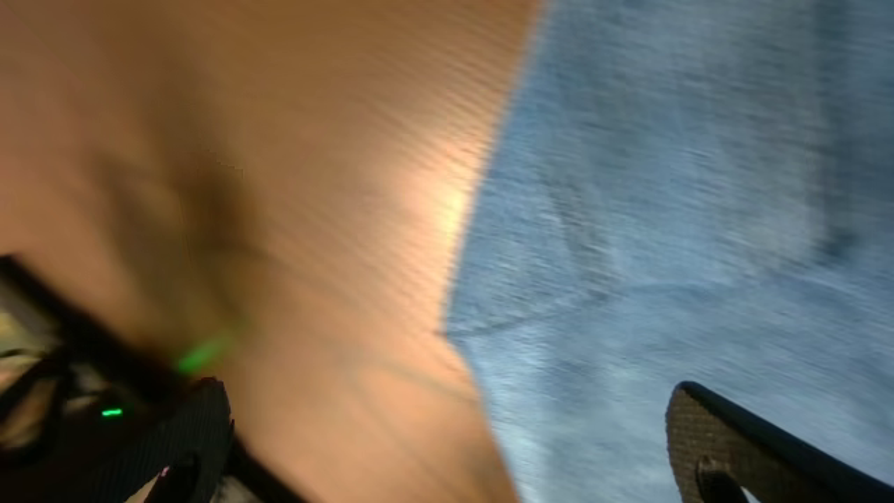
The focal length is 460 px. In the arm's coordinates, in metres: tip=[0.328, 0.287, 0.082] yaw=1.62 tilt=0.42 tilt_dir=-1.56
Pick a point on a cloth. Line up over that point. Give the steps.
Cloth: pixel (678, 252)
Where the gripper would land: (543, 254)
Gap right in the picture: about 0.045 m
Gap up in the picture: about 0.010 m
Picture right, in the arm's axes = (cos(yaw), sin(yaw)) = (cos(1.62), sin(1.62)) = (-0.049, 0.999)
Picture up, in the arm's axes = (-sin(yaw), cos(yaw)) = (-0.999, -0.049)
Move = gap right * picture right + gap up * picture up = 0.045 * (-0.049, 0.999) + 0.010 * (-0.999, -0.049) = (-0.012, 0.044) m
Goal = tip + move = (0.328, 0.287) + (-0.012, 0.044) = (0.316, 0.331) m
Length of the move = sqrt((-0.012)^2 + 0.044^2) = 0.046 m
Lined up already (within 0.02 m)? 0.046 >= 0.02, so no
